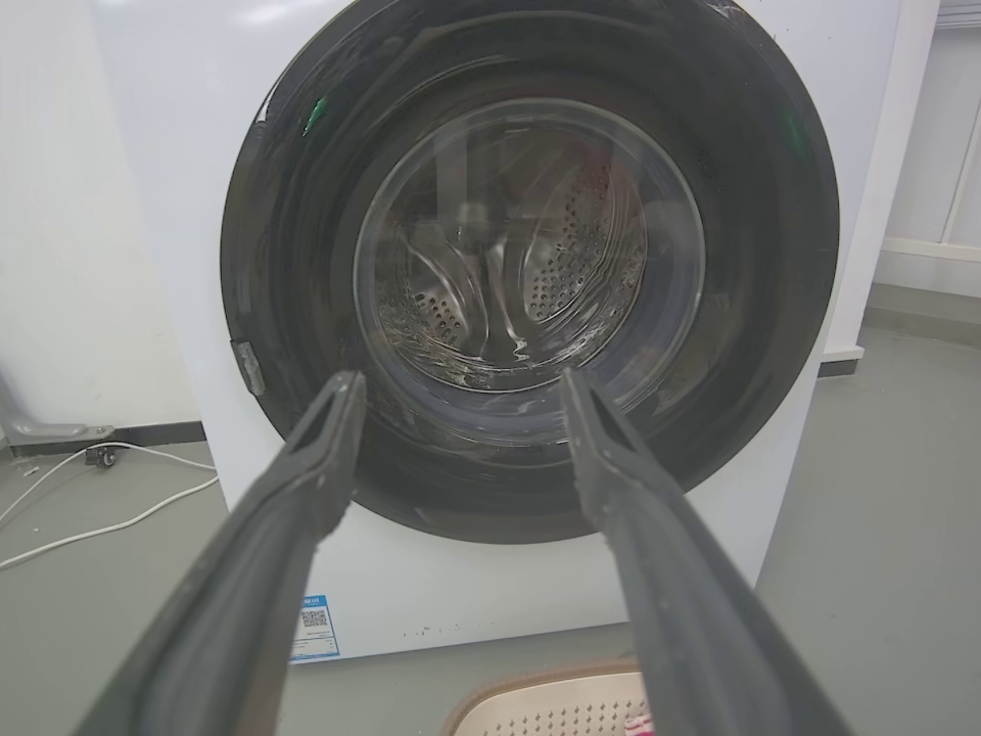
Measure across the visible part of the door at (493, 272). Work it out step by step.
Physical span ≈ 48.3 cm
Endpoints: (221, 272), (833, 272)
Span in pixels = 833 − 221 = 612 px
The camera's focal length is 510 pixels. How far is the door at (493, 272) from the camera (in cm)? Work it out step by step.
Distance = focal length × physical span ÷ span in pixels = 510 × 48.3 ÷ 612 = 40.2 cm
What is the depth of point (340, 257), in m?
0.409
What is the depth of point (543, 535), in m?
0.501
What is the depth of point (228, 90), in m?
0.357
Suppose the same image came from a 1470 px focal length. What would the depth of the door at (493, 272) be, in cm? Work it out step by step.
Distance = focal length × physical span ÷ span in pixels = 1470 × 48.3 ÷ 612 = 116.0 cm
